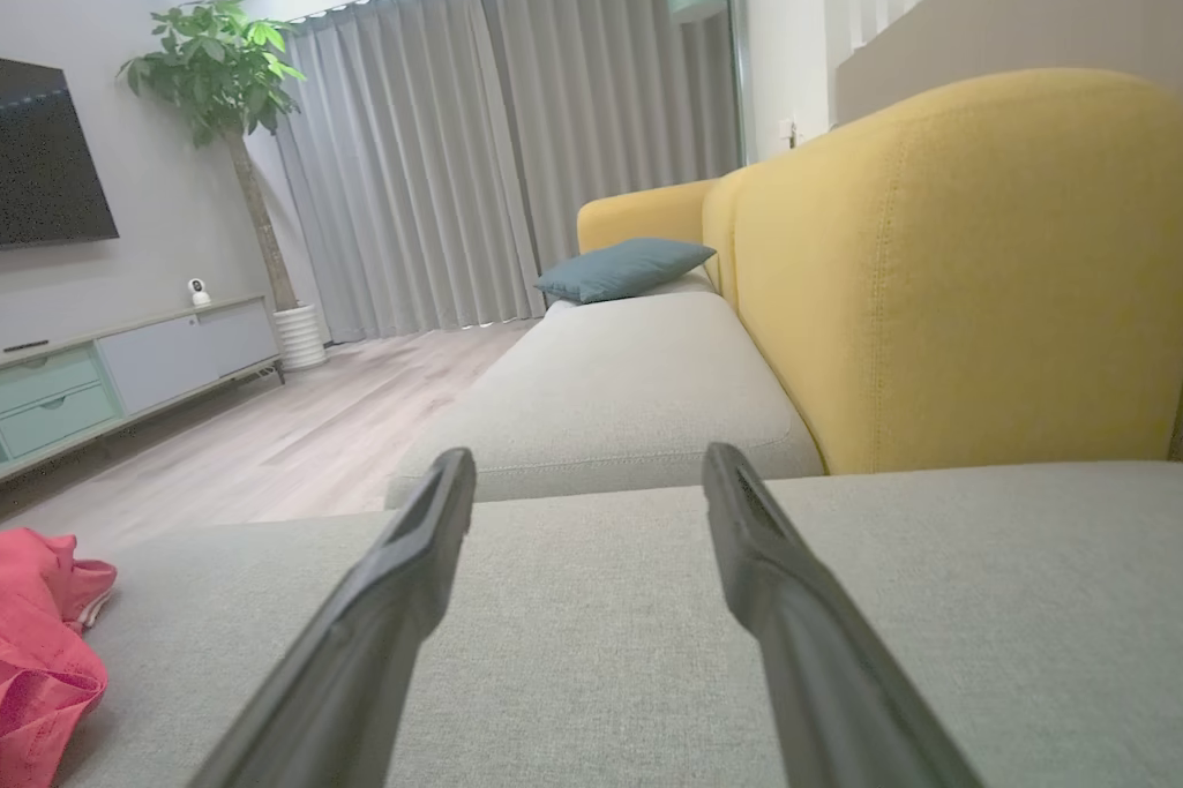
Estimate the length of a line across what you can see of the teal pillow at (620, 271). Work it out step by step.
True span ≈ 50.1 cm
Edge pixels: (550, 294), (701, 245)
Span in the image = √((701 − 550)² + (294 − 245)²) = 159 px
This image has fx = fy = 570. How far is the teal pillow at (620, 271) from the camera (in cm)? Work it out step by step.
Depth = focal length × true span ÷ span in the image = 570 × 50.1 ÷ 159 = 179.6 cm
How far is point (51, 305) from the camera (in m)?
2.301
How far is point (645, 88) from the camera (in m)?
3.372
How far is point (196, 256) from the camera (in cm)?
304.9
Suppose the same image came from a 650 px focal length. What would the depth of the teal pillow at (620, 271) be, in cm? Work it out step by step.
Depth = focal length × true span ÷ span in the image = 650 × 50.1 ÷ 159 = 204.8 cm
